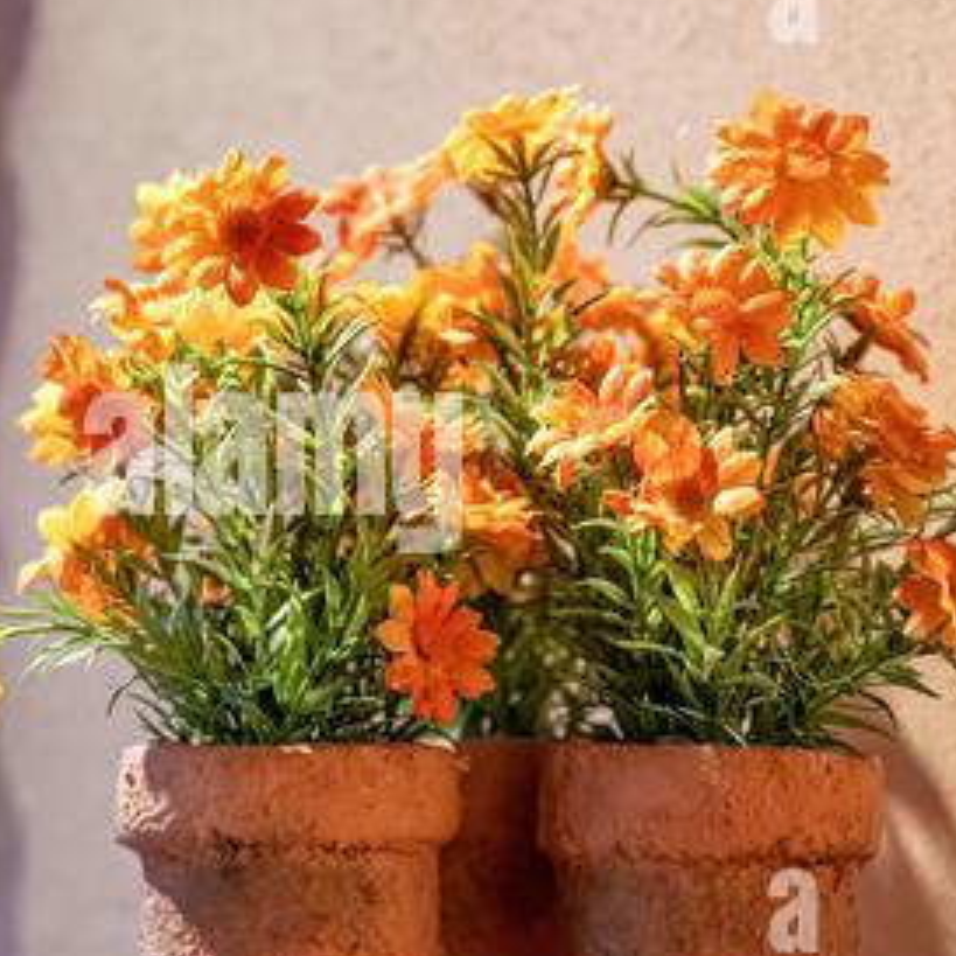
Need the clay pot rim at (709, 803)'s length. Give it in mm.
83

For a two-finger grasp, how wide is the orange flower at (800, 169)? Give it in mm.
42

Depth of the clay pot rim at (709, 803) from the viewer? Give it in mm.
864

